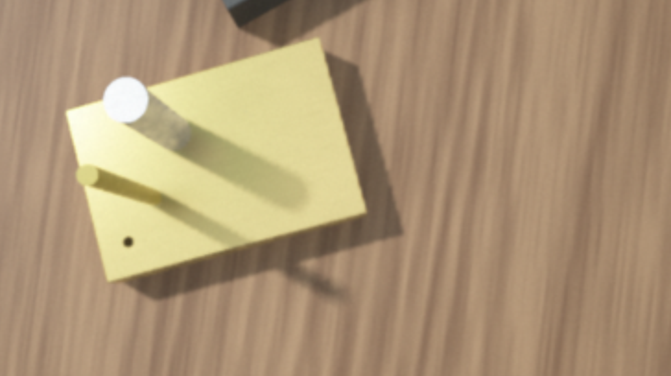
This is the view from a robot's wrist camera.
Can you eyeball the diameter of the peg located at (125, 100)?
Approx. 13 mm

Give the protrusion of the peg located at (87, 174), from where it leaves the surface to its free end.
Approx. 54 mm

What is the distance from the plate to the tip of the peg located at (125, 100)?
Approx. 45 mm

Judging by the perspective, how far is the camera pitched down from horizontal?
Approx. 81°

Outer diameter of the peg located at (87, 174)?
Approx. 6 mm

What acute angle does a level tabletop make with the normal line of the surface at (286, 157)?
Approx. 90°

